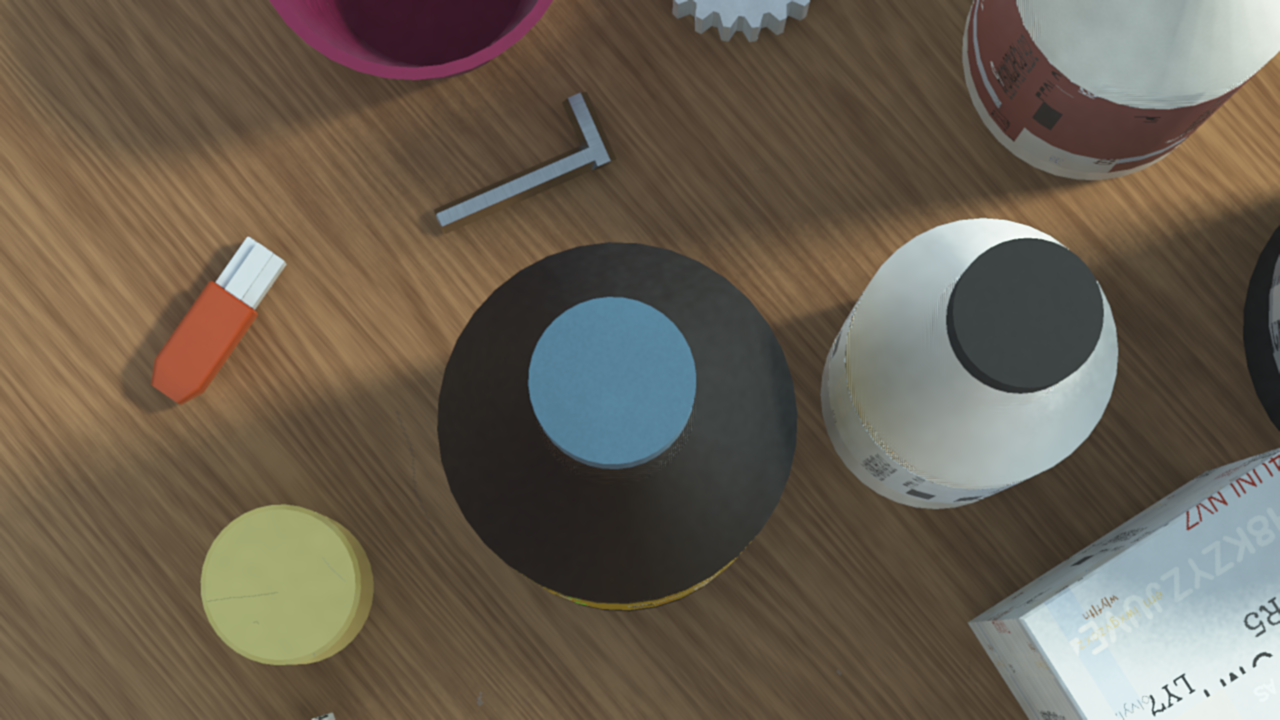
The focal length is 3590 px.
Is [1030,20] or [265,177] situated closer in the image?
[1030,20]

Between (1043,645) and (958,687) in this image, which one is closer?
(1043,645)

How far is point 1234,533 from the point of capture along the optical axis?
81.0cm

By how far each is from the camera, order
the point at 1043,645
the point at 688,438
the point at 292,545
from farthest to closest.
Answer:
the point at 292,545
the point at 1043,645
the point at 688,438

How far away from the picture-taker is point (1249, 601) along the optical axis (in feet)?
2.652

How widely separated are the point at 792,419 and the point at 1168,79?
0.399 feet

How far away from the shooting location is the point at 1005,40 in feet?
2.817

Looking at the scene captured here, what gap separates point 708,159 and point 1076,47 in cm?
16.9

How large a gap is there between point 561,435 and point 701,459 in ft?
0.255

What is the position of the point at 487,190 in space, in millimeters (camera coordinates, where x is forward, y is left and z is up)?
(942, 40, 44)

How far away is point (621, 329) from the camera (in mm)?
642

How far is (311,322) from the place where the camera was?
3.100ft

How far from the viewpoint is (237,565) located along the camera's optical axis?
89.5 centimetres

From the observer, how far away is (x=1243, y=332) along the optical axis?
94.3 centimetres

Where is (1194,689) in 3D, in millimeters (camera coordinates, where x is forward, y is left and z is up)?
(807, -125, -74)

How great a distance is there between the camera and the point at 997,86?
0.900 m

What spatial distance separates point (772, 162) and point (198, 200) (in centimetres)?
15.2
